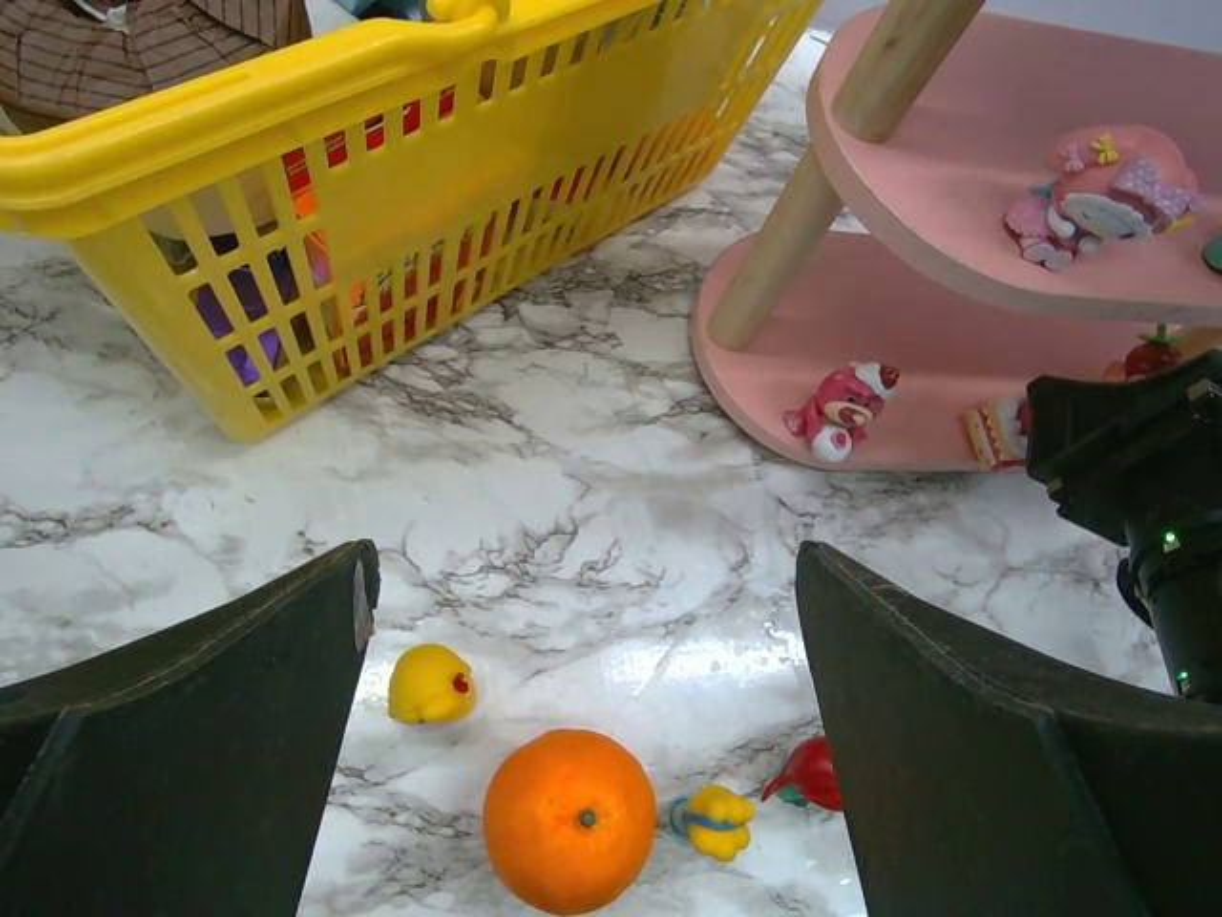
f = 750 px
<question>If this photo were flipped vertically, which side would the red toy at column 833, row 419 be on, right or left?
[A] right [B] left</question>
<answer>A</answer>
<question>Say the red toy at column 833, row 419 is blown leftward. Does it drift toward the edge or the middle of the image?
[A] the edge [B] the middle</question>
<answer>B</answer>
